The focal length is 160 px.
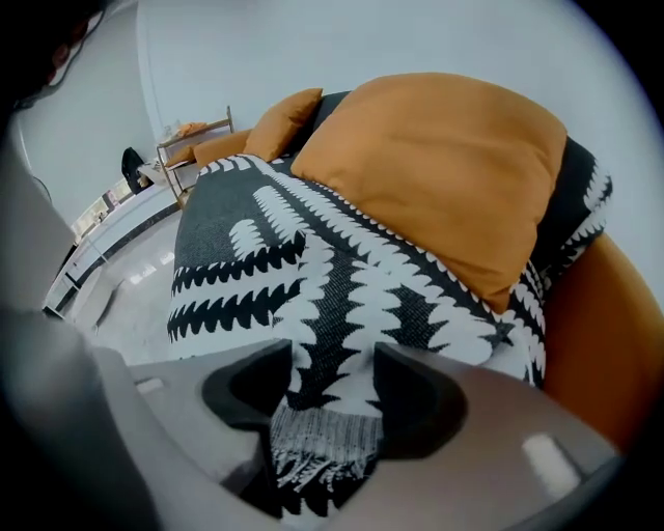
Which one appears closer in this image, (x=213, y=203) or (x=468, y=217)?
(x=468, y=217)

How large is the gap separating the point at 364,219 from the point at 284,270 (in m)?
0.142

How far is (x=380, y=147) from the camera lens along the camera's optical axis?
0.221m

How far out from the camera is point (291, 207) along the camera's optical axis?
0.831 feet

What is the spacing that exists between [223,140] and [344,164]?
102.1 centimetres

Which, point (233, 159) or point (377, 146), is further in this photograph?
point (233, 159)

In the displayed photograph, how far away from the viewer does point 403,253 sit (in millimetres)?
178

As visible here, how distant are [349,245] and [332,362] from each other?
131 mm

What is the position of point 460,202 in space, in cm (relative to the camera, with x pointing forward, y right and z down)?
(15.1, 15.6, -7.6)

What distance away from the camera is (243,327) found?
128 mm

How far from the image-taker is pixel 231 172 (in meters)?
0.469

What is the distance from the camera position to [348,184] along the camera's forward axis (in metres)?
0.261

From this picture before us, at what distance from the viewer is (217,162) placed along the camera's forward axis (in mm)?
676

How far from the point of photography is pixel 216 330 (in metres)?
0.123

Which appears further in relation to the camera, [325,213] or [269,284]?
[325,213]

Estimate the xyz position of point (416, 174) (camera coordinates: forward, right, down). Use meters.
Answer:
(0.187, 0.119, -0.128)

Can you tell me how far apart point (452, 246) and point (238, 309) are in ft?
0.818
